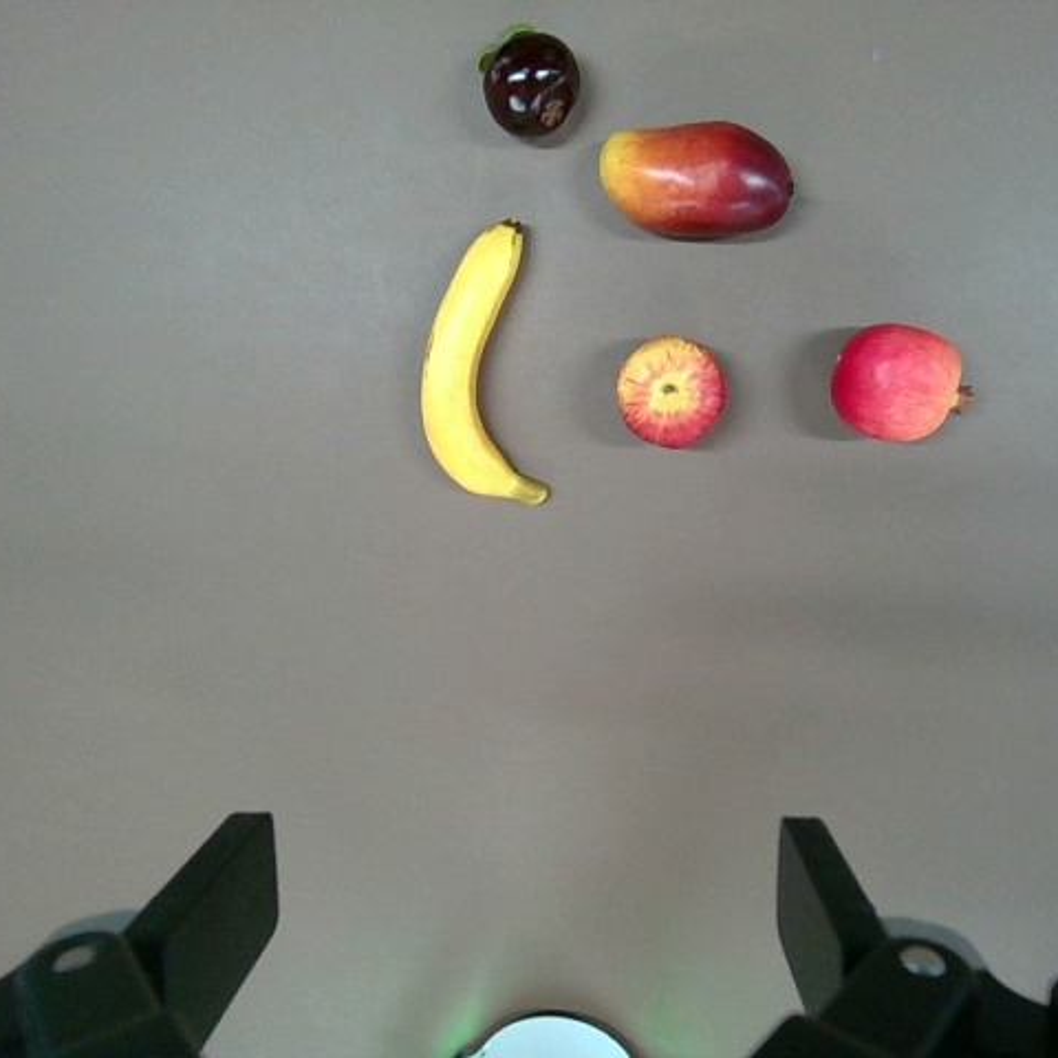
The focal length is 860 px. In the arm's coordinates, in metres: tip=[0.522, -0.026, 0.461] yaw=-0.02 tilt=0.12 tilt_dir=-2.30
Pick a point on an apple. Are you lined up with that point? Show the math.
Apple: at (673, 391)
Spot straight below the gripper: (618, 506)
Gap right in the picture ≈ 0.038 m
Gap up in the picture ≈ 0.084 m
Picture right, in the arm's axes = (cos(yaw), sin(yaw)) = (cos(-0.02), sin(-0.02)) = (1.000, -0.020)
Picture up, in the arm's axes = (-sin(yaw), cos(yaw)) = (0.020, 1.000)
Move = gap right · picture right + gap up · picture up = 0.038 · (1.000, -0.020) + 0.084 · (0.020, 1.000) = (0.040, 0.083) m
Goal = tip + move = (0.522, -0.026) + (0.040, 0.083) = (0.562, 0.057) m
Distance to move = √(0.040² + 0.083²) = 0.092 m
Lined up (within 0.02 m)? 0.092 ≥ 0.02, so no
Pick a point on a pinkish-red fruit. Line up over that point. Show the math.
Pinkish-red fruit: at (898, 386)
Spot straight below the gripper: (618, 506)
Gap right in the picture ≈ 0.174 m
Gap up in the picture ≈ 0.085 m
Picture right, in the arm's axes = (cos(yaw), sin(yaw)) = (cos(-0.02), sin(-0.02)) = (1.000, -0.020)
Picture up, in the arm's axes = (-sin(yaw), cos(yaw)) = (0.020, 1.000)
Move = gap right · picture right + gap up · picture up = 0.174 · (1.000, -0.020) + 0.085 · (0.020, 1.000) = (0.176, 0.082) m
Goal = tip + move = (0.522, -0.026) + (0.176, 0.082) = (0.698, 0.056) m
Distance to move = √(0.176² + 0.082²) = 0.194 m
Lined up already (within 0.02 m)? 0.194 ≥ 0.02, so no
